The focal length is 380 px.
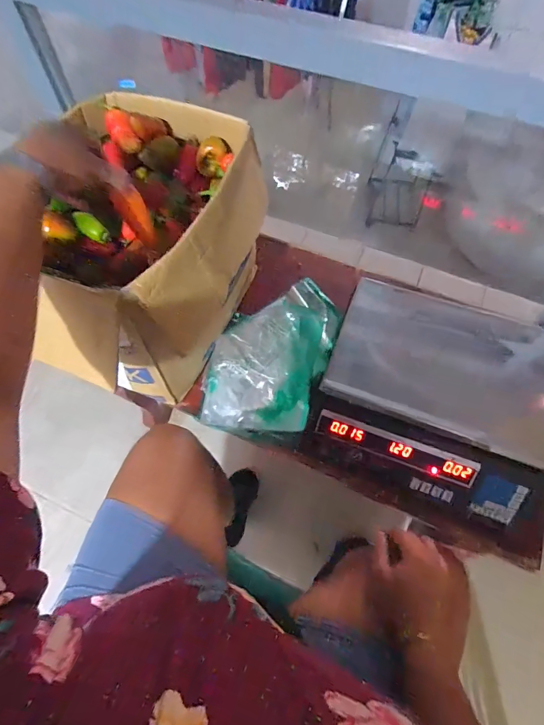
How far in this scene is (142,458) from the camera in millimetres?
563

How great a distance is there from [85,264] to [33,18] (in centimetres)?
56.1

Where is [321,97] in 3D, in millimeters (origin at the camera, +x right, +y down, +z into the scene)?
(211, -1129, 1600)

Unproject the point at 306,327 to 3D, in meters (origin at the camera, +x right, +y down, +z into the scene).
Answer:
(0.062, -0.064, 0.683)

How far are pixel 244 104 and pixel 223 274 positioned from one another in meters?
1.26

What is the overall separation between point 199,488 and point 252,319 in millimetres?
317

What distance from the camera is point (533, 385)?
0.56 metres

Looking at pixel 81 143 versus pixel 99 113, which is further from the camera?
pixel 99 113

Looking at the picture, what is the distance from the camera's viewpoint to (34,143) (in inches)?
12.71

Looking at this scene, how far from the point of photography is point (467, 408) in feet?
1.87

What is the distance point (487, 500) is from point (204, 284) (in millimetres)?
505

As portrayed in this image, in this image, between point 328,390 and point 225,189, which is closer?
point 225,189

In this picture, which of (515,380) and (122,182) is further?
(515,380)

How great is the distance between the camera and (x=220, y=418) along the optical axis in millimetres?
638

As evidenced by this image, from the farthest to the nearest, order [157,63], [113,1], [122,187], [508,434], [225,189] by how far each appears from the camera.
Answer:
[157,63] → [113,1] → [508,434] → [225,189] → [122,187]

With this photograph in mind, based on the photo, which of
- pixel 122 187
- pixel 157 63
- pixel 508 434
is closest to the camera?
pixel 122 187

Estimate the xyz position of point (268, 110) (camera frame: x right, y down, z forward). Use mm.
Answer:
(-13, -1021, 1519)

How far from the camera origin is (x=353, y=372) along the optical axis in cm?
59.0

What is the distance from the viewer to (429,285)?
1.22 metres

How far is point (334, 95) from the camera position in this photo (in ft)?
5.43

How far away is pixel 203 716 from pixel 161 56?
4.758 feet

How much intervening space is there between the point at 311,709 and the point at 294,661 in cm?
3.2

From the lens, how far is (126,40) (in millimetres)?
1012
